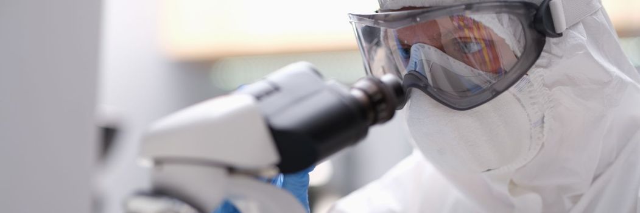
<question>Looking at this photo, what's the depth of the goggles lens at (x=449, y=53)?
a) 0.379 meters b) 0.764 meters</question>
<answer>b)</answer>
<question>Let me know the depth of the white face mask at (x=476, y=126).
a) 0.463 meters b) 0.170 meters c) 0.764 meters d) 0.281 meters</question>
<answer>c)</answer>
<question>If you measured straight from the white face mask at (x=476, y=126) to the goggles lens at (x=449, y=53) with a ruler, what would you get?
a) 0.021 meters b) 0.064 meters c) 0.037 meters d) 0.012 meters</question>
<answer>b)</answer>
